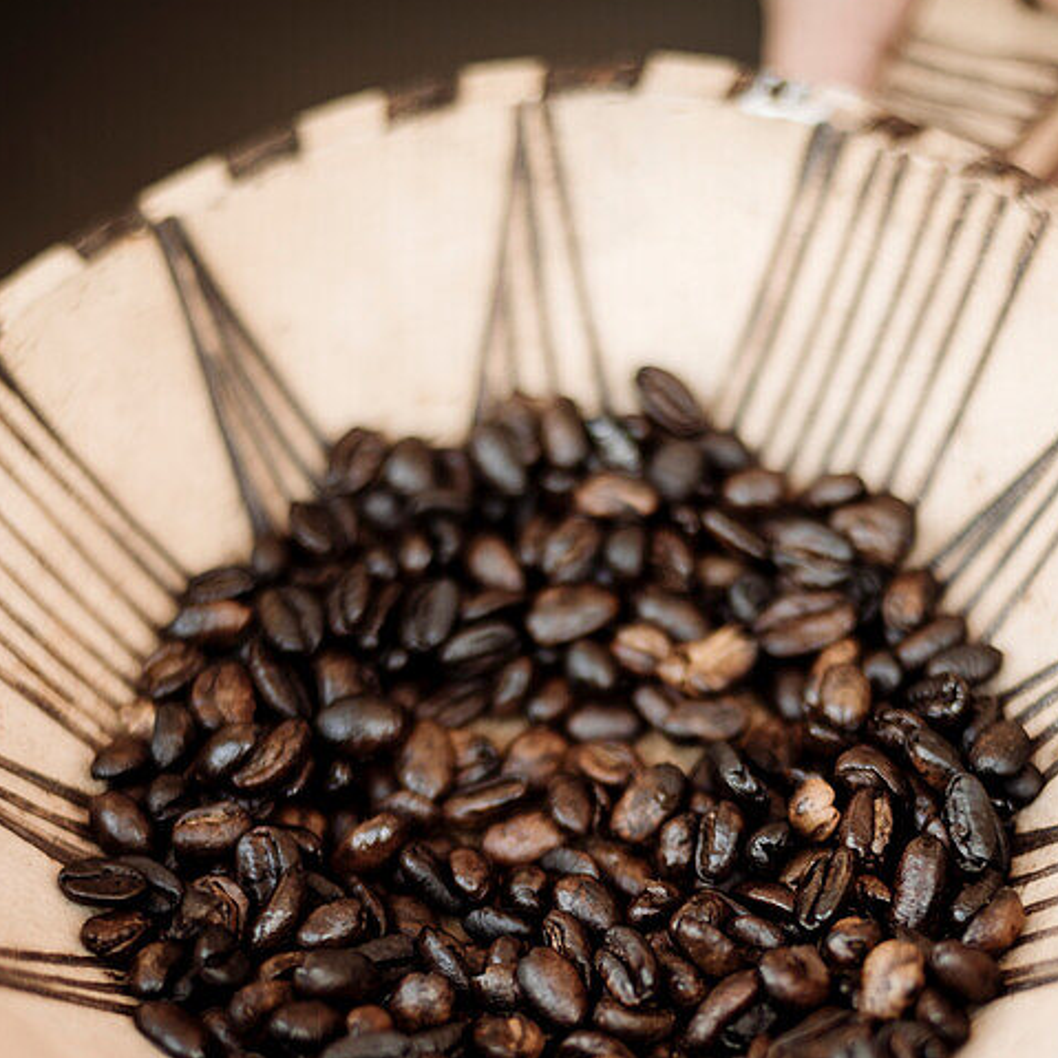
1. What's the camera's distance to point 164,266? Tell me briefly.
Along the camera's viewing axis, point 164,266 is 250 mm out.
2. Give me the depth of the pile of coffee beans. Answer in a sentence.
From the lens, the pile of coffee beans is about 252 mm away.
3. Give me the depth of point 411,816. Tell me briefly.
Looking through the camera, point 411,816 is about 255 mm away.
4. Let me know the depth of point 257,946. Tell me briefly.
Looking through the camera, point 257,946 is about 233 mm away.
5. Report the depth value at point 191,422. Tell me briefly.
The depth at point 191,422 is 260 mm.
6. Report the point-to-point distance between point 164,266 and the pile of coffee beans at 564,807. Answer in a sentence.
In the real scene, point 164,266 and the pile of coffee beans at 564,807 are separated by 87 mm, point to point.
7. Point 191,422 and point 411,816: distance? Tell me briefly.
As the crow flies, point 191,422 to point 411,816 is 61 mm.
